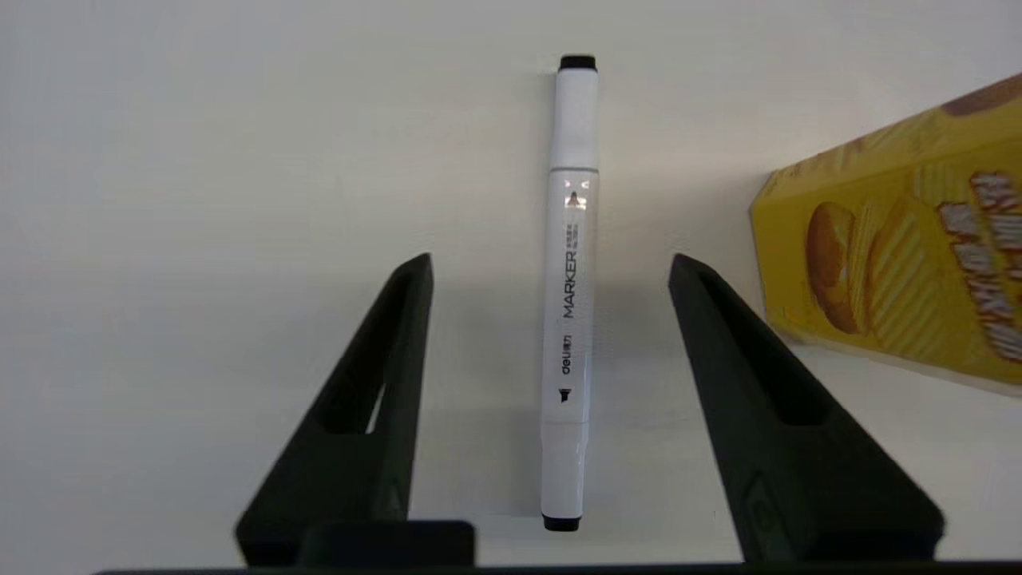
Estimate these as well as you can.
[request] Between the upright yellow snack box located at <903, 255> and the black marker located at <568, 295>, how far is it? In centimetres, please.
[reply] 9.1 centimetres
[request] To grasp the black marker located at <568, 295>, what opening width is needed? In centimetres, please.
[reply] 1.6 centimetres
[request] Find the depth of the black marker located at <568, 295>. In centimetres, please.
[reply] 17.1 centimetres
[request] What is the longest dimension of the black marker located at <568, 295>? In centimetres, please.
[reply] 16.3 centimetres
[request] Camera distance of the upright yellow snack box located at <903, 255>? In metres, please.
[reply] 0.106 metres
